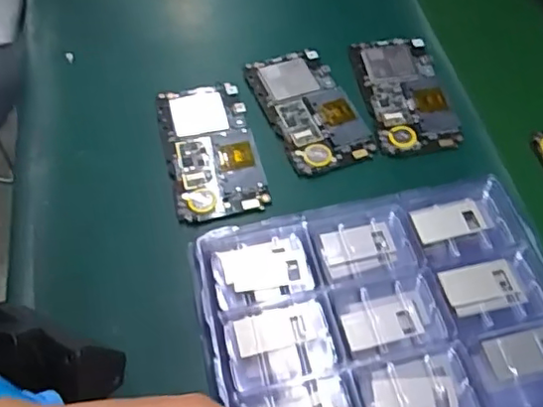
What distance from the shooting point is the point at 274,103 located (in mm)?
477

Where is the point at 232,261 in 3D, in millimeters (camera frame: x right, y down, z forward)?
(-23, 35, 364)

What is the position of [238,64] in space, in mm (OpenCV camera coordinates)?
(-28, -118, 505)

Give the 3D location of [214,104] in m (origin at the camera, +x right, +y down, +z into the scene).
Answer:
(-0.045, -0.079, 0.477)

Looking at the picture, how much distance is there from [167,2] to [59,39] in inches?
4.19

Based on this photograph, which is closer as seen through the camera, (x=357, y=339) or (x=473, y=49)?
(x=357, y=339)

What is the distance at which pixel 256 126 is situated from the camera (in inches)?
18.27

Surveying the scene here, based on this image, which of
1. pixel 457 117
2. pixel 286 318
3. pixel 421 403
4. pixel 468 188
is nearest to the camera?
pixel 421 403

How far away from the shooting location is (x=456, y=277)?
1.142 ft

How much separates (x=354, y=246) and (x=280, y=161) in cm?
10.9

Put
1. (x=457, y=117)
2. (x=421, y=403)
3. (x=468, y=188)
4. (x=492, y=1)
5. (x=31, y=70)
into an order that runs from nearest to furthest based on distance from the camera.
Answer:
(x=421, y=403) → (x=468, y=188) → (x=457, y=117) → (x=31, y=70) → (x=492, y=1)

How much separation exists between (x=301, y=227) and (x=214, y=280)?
0.062 metres

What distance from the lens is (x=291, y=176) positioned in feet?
1.447

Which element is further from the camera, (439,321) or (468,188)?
(468,188)

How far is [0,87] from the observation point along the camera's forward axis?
30.98 inches

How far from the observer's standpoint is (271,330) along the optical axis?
337mm

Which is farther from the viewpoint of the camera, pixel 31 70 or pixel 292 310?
pixel 31 70

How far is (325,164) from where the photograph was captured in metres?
0.446

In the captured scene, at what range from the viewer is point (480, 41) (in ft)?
3.351

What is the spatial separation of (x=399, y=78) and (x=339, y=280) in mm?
215

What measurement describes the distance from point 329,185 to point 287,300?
0.412 ft

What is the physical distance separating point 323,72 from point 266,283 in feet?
0.720

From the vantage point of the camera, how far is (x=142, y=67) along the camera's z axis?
508 millimetres
